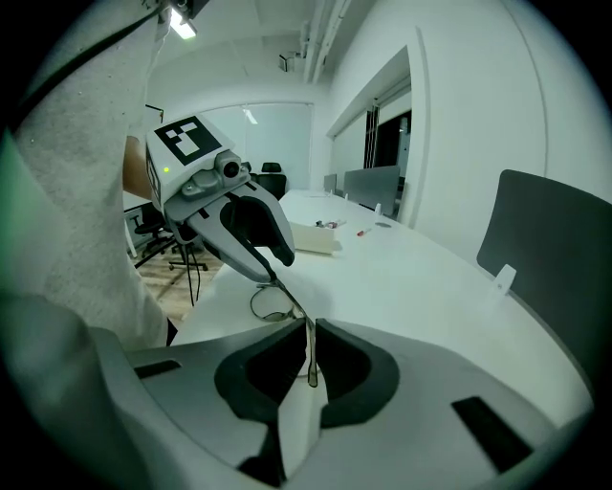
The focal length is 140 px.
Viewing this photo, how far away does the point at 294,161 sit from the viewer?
7.820ft

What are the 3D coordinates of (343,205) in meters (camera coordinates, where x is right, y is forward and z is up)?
(0.242, 0.942, 0.279)

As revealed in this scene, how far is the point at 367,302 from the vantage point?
0.611ft

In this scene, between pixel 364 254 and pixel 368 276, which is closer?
pixel 368 276

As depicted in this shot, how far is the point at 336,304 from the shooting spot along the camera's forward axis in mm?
183

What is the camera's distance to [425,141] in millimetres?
440

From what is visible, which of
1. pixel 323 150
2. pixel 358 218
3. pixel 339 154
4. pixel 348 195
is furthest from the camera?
pixel 323 150

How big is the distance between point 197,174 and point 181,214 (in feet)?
0.150

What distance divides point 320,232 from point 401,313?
0.643 ft

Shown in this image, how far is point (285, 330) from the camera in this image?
0.087 meters

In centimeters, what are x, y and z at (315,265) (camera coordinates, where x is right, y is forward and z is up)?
(1.3, 26.7, -3.5)

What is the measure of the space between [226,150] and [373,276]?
28.5 centimetres

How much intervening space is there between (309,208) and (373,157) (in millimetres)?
1002

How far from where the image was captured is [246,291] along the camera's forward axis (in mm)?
198

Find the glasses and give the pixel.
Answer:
(313, 374)

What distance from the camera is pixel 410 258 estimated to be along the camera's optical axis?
30.2cm

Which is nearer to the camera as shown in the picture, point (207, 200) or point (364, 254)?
point (207, 200)

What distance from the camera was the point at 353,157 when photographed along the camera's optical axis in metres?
1.583
